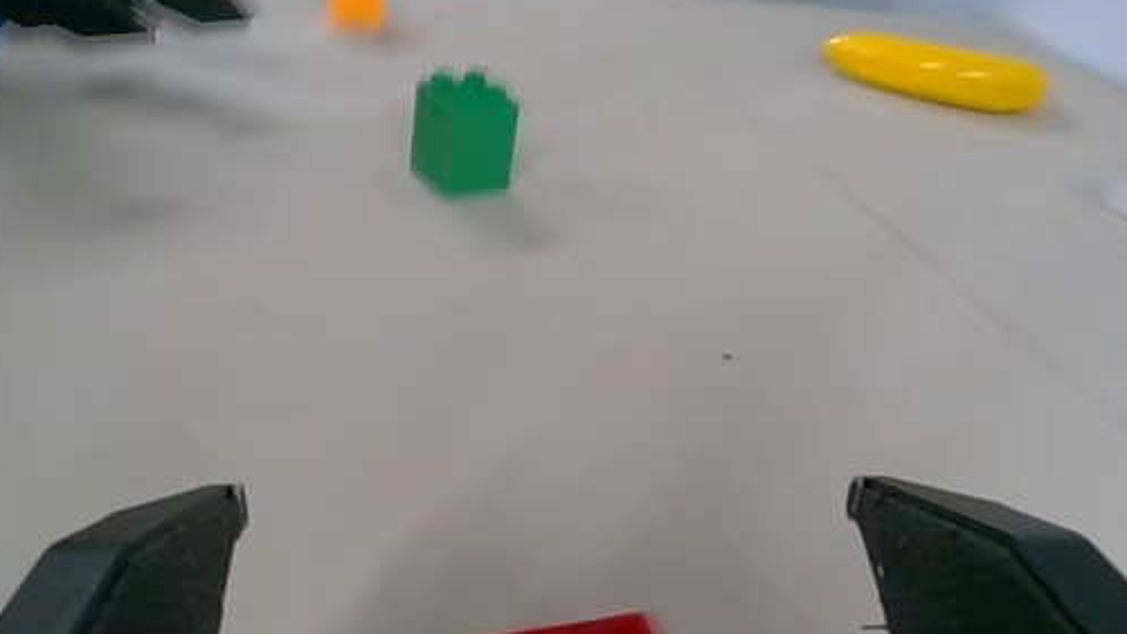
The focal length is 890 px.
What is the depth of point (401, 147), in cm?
39.8
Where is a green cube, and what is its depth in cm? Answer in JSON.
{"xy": [466, 115], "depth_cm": 34.6}
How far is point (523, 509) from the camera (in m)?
0.227
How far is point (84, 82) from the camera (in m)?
0.411
